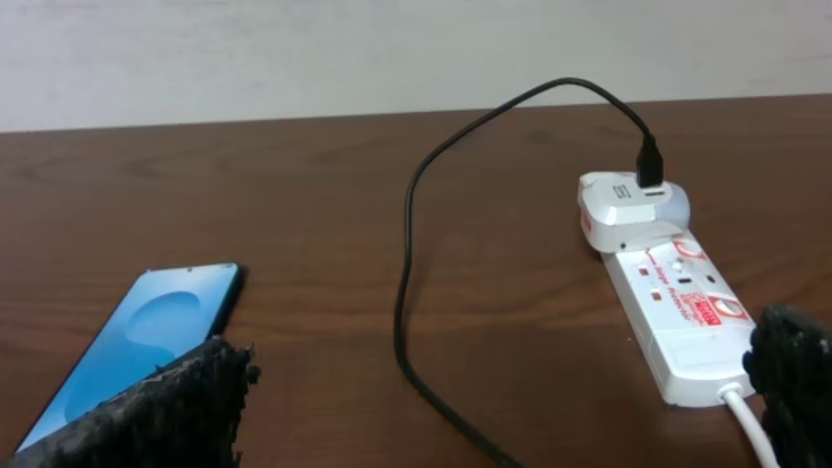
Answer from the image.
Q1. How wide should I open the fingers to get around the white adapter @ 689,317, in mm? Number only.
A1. 65

